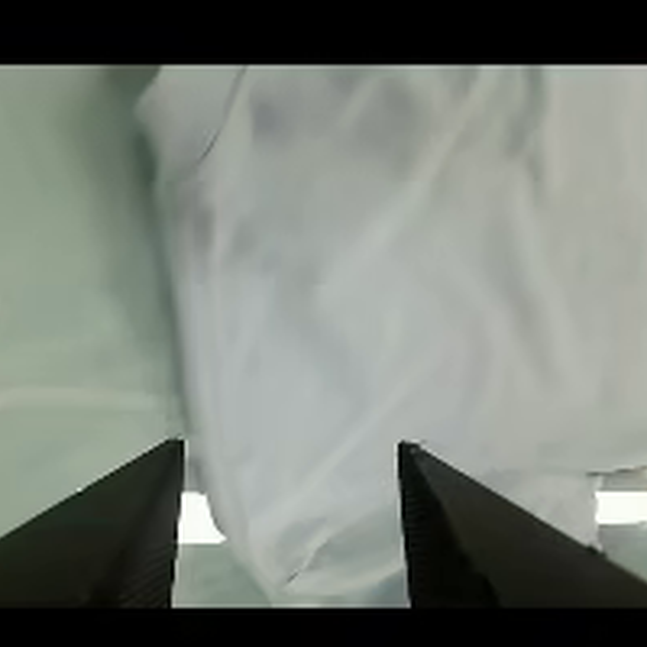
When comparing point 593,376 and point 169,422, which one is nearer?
point 169,422

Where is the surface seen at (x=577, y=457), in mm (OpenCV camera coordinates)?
(134, 71, 412)

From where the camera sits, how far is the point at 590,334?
38.0 centimetres

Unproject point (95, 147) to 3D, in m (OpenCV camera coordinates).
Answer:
(-0.063, -0.049, 0.214)

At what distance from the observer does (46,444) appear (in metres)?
0.230

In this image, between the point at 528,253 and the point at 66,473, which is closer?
the point at 66,473

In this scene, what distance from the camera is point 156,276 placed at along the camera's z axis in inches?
9.31

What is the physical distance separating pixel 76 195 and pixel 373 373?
0.449 ft

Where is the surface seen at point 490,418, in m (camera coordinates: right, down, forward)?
(0.076, 0.044, 0.356)

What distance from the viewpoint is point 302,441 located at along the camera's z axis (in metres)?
0.294

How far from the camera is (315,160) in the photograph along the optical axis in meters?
0.258

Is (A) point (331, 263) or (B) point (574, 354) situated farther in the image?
(B) point (574, 354)

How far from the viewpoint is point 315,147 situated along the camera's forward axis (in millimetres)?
256

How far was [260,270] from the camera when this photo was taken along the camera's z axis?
0.258 metres

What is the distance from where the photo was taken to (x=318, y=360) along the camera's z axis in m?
0.285

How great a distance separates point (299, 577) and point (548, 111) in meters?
0.214

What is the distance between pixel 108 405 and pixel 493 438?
19.2cm

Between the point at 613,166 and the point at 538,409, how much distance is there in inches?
4.58

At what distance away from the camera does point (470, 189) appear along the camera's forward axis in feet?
0.992

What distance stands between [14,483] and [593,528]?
33.9cm

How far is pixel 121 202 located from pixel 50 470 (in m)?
0.084
